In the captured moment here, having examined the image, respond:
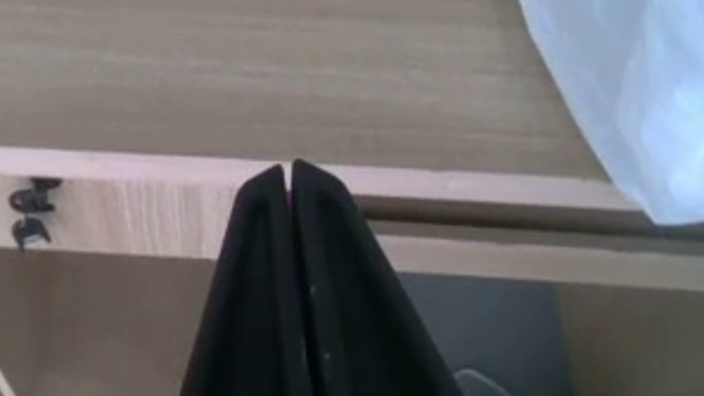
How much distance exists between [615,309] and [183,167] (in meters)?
0.751

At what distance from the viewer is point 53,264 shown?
1.008 metres

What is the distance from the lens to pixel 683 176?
445mm

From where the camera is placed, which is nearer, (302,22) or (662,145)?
(662,145)

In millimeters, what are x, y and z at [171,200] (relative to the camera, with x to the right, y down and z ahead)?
(-124, 2, 520)

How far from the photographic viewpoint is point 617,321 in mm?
1054

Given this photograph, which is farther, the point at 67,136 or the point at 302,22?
the point at 302,22

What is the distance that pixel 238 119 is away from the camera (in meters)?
0.489

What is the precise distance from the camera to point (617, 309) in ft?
3.465

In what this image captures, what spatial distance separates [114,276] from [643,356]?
677 millimetres

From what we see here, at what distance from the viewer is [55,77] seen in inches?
19.11

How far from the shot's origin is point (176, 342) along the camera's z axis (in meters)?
1.006

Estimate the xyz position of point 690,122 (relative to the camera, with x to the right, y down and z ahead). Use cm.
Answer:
(16.7, -3.8, 43.0)

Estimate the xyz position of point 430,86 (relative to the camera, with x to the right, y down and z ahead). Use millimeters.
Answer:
(48, -73, 532)

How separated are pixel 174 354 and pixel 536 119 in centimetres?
63.7

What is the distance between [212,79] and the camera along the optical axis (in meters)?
0.507

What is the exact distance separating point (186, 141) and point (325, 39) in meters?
0.133

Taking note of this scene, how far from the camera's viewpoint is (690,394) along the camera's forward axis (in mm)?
896

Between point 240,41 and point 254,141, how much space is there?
0.292 ft

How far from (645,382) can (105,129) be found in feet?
2.494
